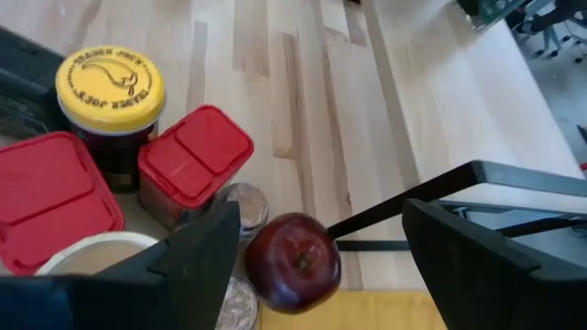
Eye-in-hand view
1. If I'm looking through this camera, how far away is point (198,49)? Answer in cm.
31.3 centimeters
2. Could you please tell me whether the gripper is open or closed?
The gripper is open.
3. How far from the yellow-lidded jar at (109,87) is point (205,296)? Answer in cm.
12.0 centimeters
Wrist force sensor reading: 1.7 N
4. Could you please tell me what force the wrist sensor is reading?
The wrist force sensor is reading 1.7 N.
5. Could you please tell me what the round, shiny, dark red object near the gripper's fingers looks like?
An apple.
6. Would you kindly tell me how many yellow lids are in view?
There is one yellow lid.
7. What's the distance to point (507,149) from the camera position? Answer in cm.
21.2 centimeters
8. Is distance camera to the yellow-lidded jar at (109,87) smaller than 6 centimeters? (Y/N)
N
